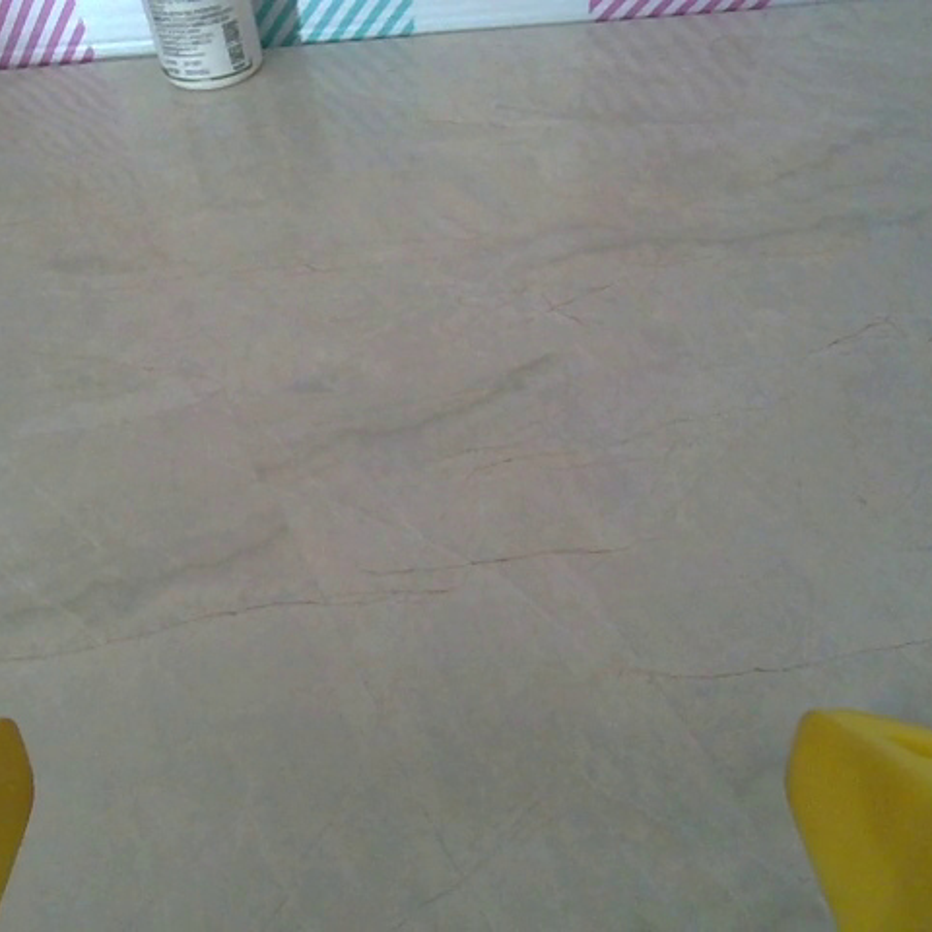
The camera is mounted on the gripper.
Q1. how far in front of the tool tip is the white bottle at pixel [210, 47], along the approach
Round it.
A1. 34 centimetres

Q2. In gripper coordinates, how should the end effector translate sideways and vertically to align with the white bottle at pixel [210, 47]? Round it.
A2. left by 9 centimetres and up by 9 centimetres

